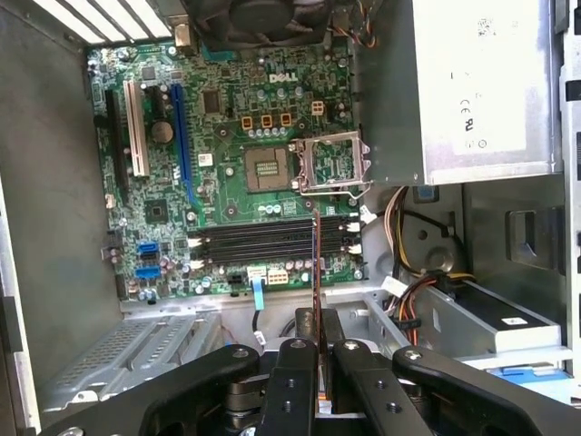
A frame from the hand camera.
farther from lens, the point at (125,210) or the point at (310,332): The point at (125,210).
camera-to-point at (139,363) distance: 26.2 centimeters.
est. distance the point at (201,172) to the point at (139,363): 17.6 centimeters.
the point at (444,190) z distance from camera: 36.2 centimeters.
camera range to the point at (523,205): 25.9 centimeters.
the point at (523,205) to the point at (430,249) straight line: 11.8 centimeters.
